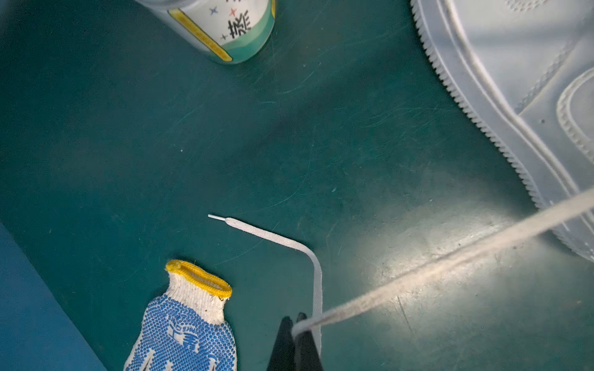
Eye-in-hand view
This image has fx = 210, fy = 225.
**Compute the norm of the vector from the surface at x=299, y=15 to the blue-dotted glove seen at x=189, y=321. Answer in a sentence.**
The real-world distance between the surface at x=299, y=15 and the blue-dotted glove seen at x=189, y=321 is approximately 0.32 meters.

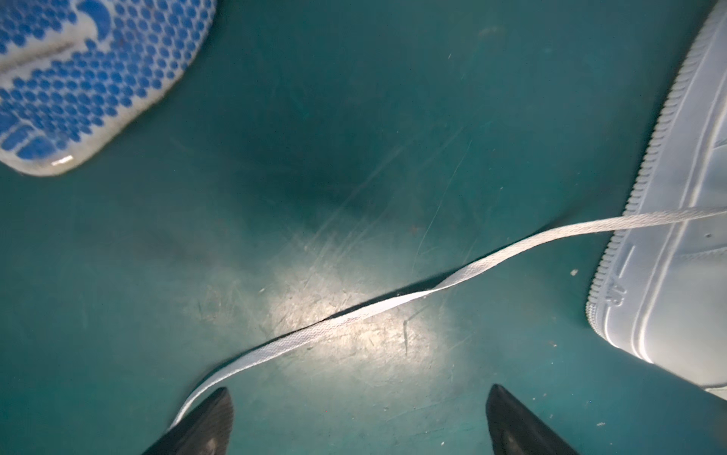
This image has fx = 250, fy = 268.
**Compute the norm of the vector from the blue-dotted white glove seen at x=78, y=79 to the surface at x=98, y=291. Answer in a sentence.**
The real-world distance between the blue-dotted white glove seen at x=78, y=79 and the surface at x=98, y=291 is approximately 0.09 meters.

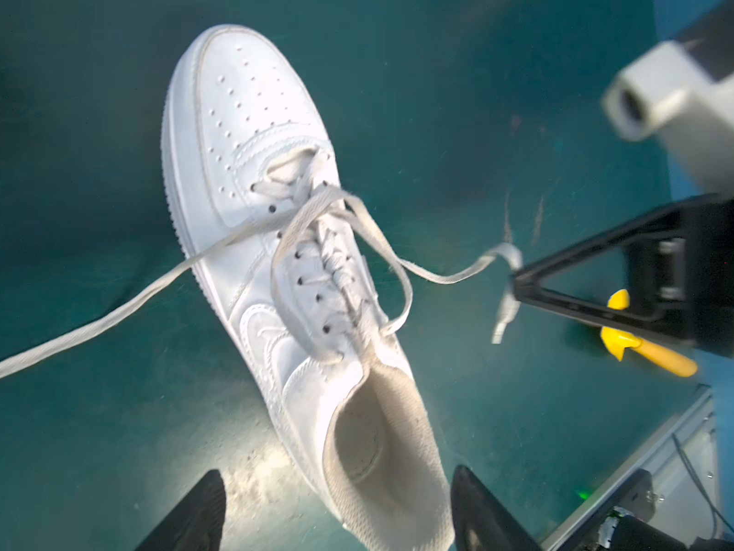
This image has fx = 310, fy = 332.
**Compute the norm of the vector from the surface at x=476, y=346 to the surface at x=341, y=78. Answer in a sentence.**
The real-world distance between the surface at x=476, y=346 and the surface at x=341, y=78 is approximately 0.25 meters.

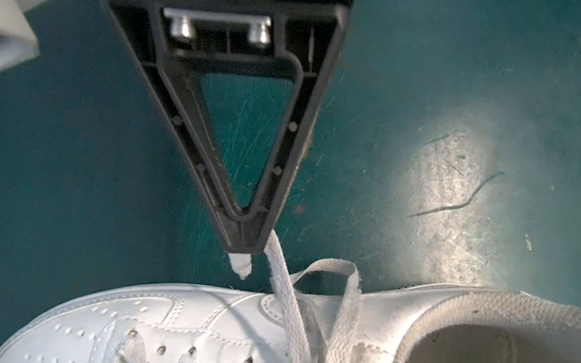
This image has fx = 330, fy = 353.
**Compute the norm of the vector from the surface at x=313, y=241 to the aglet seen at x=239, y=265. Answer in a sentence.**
The real-world distance between the surface at x=313, y=241 and the aglet seen at x=239, y=265 is approximately 0.09 meters.

